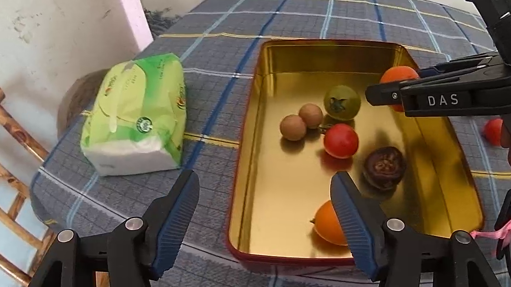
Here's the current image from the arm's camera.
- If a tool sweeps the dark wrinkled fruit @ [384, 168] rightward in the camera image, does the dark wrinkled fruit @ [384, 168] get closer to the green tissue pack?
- no
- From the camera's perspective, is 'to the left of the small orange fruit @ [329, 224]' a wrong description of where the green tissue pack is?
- no
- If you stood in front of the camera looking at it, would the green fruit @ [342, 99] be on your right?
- no
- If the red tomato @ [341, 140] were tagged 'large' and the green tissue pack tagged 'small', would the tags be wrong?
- yes
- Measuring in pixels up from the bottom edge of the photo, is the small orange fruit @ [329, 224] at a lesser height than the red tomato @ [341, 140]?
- yes
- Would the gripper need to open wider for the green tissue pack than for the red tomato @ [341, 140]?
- yes
